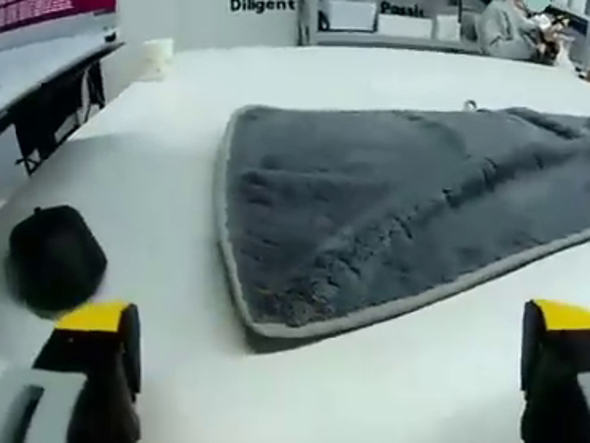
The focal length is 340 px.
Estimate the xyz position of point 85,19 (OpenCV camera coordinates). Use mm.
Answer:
(-224, -189, 249)

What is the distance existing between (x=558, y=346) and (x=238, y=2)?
2.817m

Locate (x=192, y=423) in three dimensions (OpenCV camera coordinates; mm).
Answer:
(-45, 89, 122)

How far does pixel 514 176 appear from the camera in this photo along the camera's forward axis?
0.259m

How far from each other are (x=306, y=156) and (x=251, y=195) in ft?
0.269

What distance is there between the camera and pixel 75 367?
75 mm

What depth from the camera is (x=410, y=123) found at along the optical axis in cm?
38.5

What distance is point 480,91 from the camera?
58.6cm

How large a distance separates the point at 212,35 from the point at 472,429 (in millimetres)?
2814

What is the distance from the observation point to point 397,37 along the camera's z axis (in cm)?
214.6

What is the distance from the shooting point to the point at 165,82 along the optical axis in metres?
0.621

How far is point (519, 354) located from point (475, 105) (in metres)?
0.465

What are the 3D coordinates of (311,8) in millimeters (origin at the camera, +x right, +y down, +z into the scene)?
(84, -1363, 1863)

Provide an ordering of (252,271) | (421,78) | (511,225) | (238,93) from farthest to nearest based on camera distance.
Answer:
(421,78) > (238,93) > (511,225) > (252,271)

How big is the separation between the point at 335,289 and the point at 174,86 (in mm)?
556

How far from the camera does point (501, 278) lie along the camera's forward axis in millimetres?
181

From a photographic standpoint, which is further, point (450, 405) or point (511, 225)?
point (511, 225)

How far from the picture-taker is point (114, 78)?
2268 millimetres

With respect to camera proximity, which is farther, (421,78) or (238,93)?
(421,78)

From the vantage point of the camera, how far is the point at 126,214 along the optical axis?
0.804ft

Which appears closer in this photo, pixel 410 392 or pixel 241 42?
pixel 410 392

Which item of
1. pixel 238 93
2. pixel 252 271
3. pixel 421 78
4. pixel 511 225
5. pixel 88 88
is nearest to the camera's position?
pixel 252 271

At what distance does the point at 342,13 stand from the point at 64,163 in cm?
233.2
